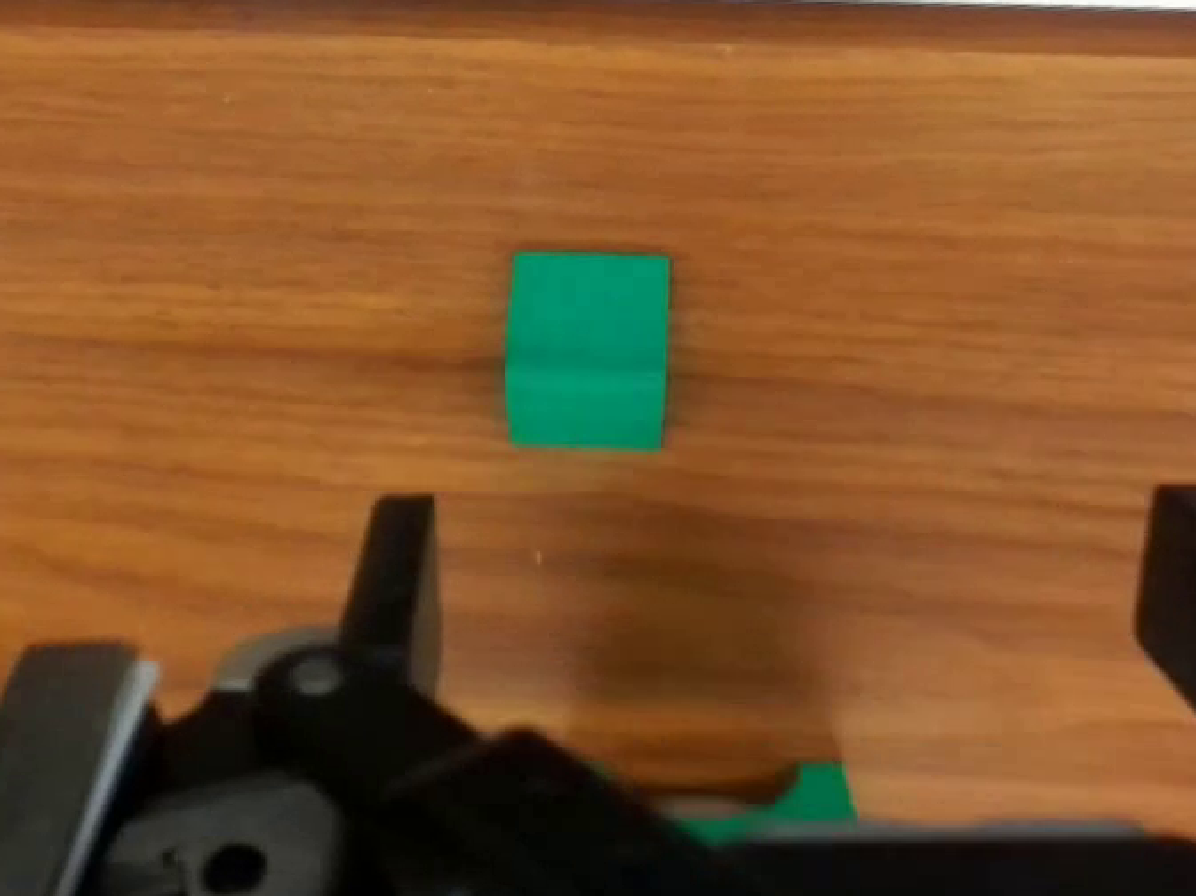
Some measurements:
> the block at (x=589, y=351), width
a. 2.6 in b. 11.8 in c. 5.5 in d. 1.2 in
d
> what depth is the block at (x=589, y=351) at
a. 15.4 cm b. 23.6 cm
b
